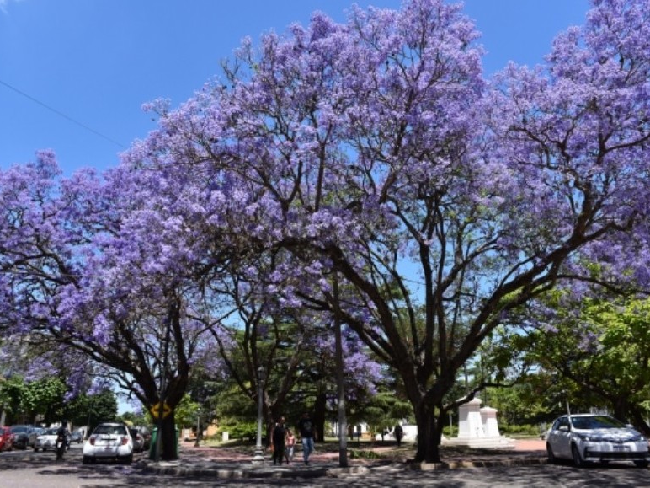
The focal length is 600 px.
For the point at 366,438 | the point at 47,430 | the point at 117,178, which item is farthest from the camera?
the point at 366,438

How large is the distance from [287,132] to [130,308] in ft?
20.6

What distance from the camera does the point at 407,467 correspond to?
1750 centimetres

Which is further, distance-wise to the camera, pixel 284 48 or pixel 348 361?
pixel 348 361

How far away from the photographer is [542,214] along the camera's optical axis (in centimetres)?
1556

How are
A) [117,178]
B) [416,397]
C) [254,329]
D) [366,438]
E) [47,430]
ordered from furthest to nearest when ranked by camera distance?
1. [366,438]
2. [47,430]
3. [254,329]
4. [117,178]
5. [416,397]

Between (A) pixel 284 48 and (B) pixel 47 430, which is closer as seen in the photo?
(A) pixel 284 48

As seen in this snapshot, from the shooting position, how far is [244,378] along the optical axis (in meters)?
38.7

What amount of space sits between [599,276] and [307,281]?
10.4m

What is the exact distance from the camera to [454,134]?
14.3 m

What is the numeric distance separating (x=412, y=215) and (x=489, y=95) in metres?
5.09

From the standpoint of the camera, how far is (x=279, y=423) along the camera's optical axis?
68.2 ft

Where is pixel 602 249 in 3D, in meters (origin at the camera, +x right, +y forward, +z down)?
(8.00, 17.22, 0.15)

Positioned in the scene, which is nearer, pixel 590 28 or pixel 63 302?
pixel 590 28

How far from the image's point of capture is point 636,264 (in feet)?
52.6

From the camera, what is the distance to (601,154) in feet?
44.7

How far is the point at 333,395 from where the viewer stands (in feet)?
128

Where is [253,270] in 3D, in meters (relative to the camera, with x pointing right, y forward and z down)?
(-1.99, 16.70, 0.75)

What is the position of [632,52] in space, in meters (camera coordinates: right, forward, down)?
(6.79, 13.17, -4.21)

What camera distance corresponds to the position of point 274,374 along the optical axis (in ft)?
126

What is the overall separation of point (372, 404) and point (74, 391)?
63.1 ft

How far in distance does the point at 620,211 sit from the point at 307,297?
8.51 meters

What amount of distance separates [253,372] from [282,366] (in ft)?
34.1
